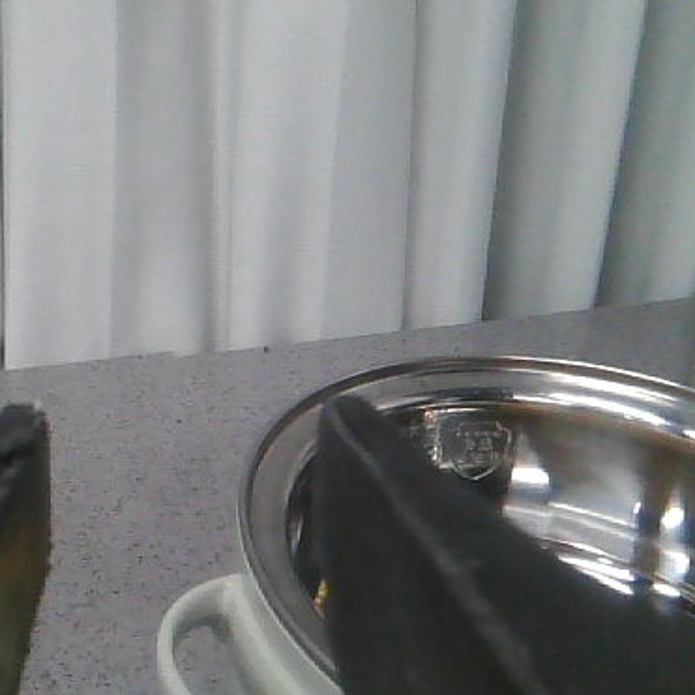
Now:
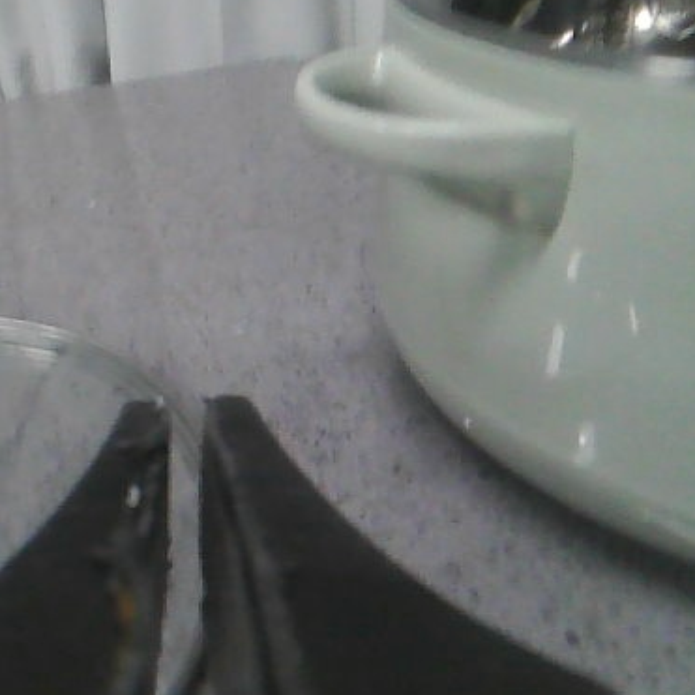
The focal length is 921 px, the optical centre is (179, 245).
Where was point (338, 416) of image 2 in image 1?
out of view
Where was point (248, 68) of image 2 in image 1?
[132, 361]
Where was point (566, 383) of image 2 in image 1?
out of view
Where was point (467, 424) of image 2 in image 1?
out of view
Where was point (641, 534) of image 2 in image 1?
out of view
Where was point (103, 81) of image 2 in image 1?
out of view
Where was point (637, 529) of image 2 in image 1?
out of view
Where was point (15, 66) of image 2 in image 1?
out of view
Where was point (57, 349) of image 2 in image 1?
out of view
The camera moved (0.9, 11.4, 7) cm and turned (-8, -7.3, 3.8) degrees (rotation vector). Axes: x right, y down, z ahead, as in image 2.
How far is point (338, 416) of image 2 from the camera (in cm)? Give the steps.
Match in image 1: out of view, so can't triangulate
Estimated depth ≈ 30.3 cm
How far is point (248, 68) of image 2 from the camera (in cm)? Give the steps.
Match in image 1: (132, 361)
Lens distortion: small
With the camera's turn undone = (132, 361) rotated by (8, 7.3, -3.8) degrees = (253, 231)
Shift in y = 231 - 68 = 163 px
Pixels from centre = 231 - 245 = -14 px
Depth = (focal length · move down - pixels from centre · move ahead) / shift = (921 · 11.4 - (-14) · 7) / 163 = (10499.4 - (-98)) / 163 = 10597.4 / 163 = 65.0 cm
